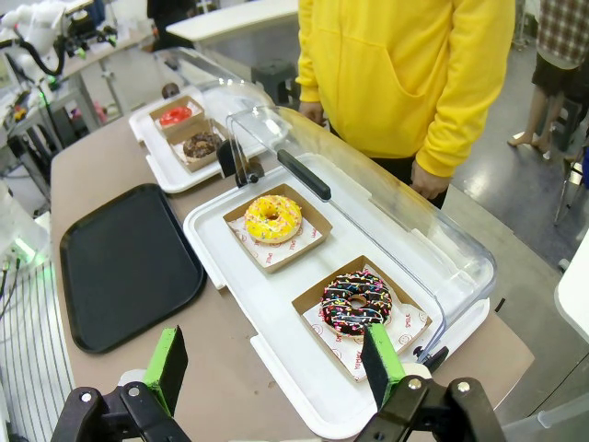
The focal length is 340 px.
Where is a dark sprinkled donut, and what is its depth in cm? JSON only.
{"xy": [361, 285], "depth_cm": 45.8}
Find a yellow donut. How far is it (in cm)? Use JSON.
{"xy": [272, 216], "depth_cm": 57.4}
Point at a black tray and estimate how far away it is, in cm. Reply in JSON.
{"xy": [132, 269], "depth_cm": 58.3}
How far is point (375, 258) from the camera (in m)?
0.51
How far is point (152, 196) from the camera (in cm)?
70.1
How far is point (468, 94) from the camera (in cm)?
44.8
